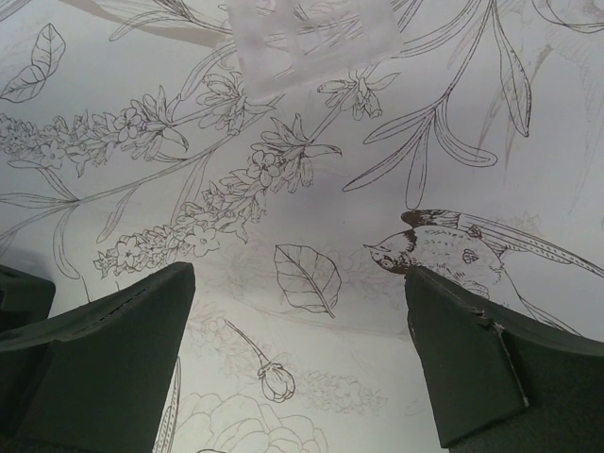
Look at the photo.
<question>Give me the range from the camera to the spot at <412, 408>. (Unit: cm) Reply in plain English.</question>
<answer>The depth of the spot at <412, 408> is 18.7cm.</answer>
<question>What's the depth to the spot at <576, 194> (cm)? Reply in plain English.</question>
<answer>Relative to the camera, the spot at <576, 194> sits at a depth of 18.3cm.</answer>
<question>the depth at the spot at <151, 336> (cm)? Reply in plain English.</question>
<answer>From where the picture was taken, the spot at <151, 336> is about 10.8cm away.</answer>
<question>distance from camera to the spot at <425, 393> (cm)? Reply in plain English.</question>
<answer>From where the picture was taken, the spot at <425, 393> is about 18.7cm away.</answer>
<question>please estimate depth for the spot at <66, 122>
(Unit: cm) Reply in plain English.</question>
<answer>The depth of the spot at <66, 122> is 25.6cm.</answer>
<question>If I'm looking through this camera, how far away is the spot at <243, 18> (cm)? Reply in plain English.</question>
<answer>From the look of it, the spot at <243, 18> is 23.5cm from the camera.</answer>
<question>I want to know how far the spot at <27, 88> is from the camera. (Unit: cm) Reply in plain English.</question>
<answer>The z-distance from the camera to the spot at <27, 88> is 26.7cm.</answer>
